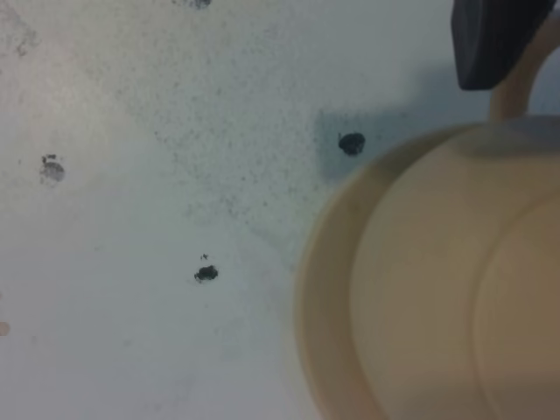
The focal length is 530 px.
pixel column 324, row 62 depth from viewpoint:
17 centimetres
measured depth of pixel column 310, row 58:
17 centimetres
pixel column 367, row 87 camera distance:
17 centimetres
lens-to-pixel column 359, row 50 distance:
17 centimetres
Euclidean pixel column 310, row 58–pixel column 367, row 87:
2 centimetres
